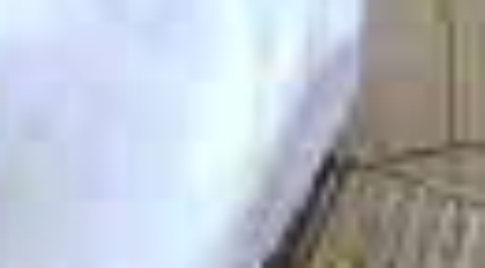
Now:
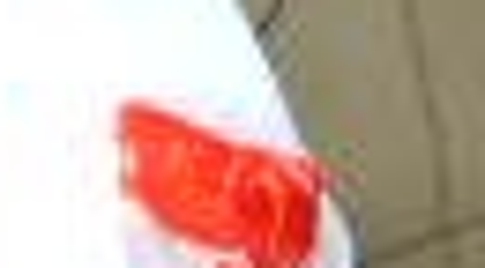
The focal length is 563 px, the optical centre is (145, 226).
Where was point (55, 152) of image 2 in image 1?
out of view
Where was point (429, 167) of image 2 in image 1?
[438, 73]
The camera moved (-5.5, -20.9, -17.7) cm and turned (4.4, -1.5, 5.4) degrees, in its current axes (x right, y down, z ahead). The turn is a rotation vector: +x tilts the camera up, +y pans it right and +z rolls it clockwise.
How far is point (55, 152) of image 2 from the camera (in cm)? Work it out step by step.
Match in image 1: out of view, so can't triangulate
Depth by eye: about 33.2 cm
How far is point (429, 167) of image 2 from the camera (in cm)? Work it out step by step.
Match in image 1: (438, 73)
Lens distortion: too large to triangulate
Depth by eye: about 161.1 cm
